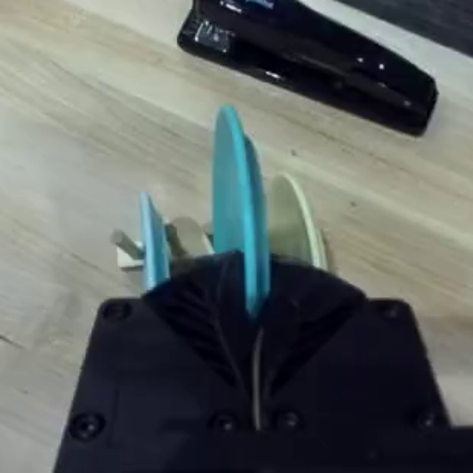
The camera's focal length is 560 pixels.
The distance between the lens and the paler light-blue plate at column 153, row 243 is 251 mm.
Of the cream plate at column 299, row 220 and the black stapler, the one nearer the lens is the cream plate.
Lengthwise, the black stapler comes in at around 169 mm.
